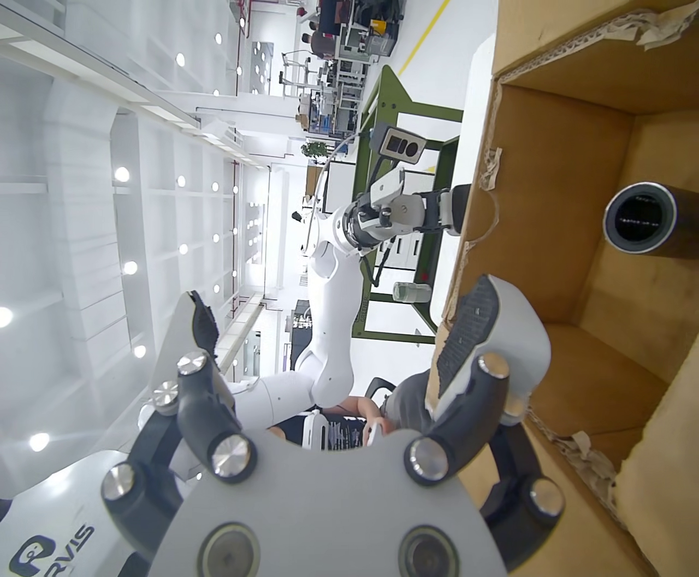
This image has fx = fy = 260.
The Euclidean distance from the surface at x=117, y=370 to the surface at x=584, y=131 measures 5777 mm.
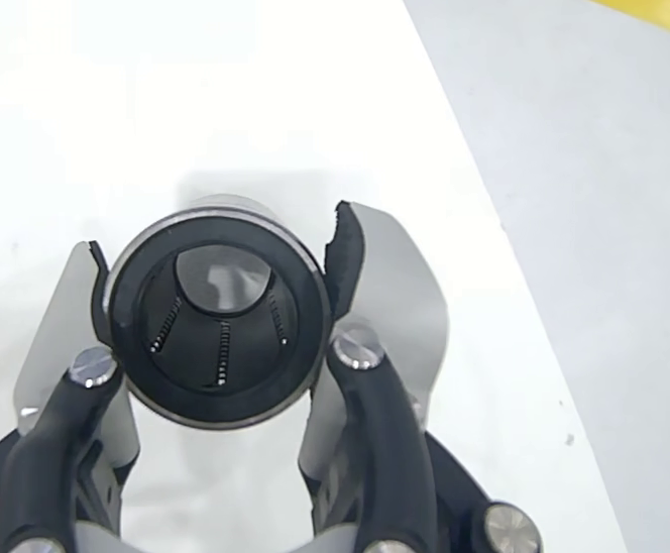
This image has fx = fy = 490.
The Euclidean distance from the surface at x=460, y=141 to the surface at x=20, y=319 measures 178 mm.
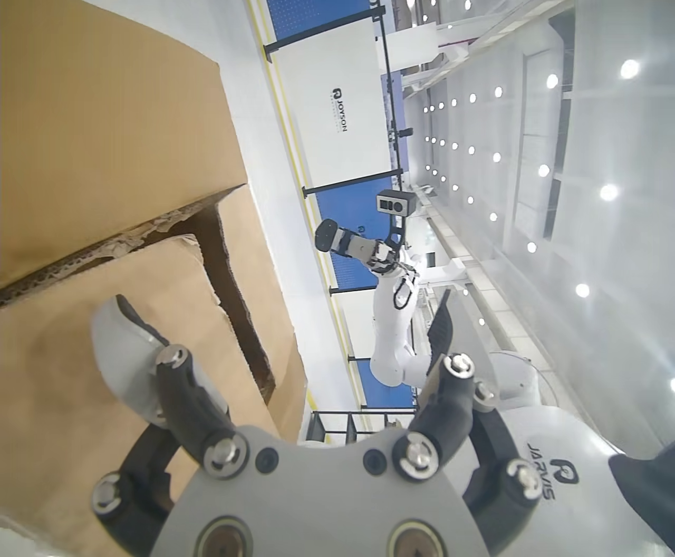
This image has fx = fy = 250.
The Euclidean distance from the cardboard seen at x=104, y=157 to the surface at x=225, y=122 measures 152 mm.
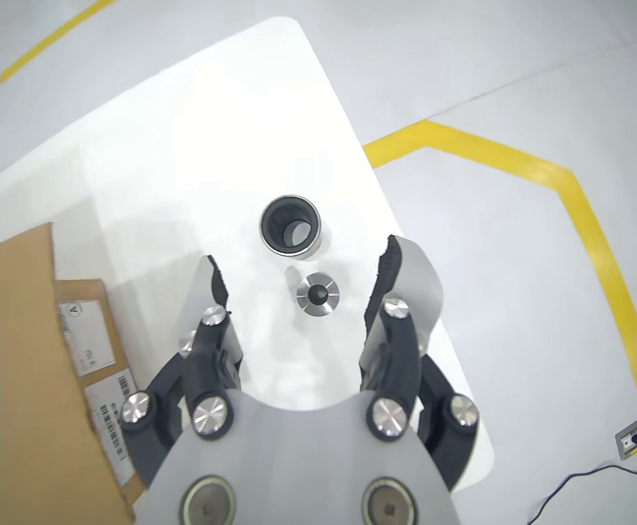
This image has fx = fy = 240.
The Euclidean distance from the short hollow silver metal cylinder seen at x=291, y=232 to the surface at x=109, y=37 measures 1734 mm.
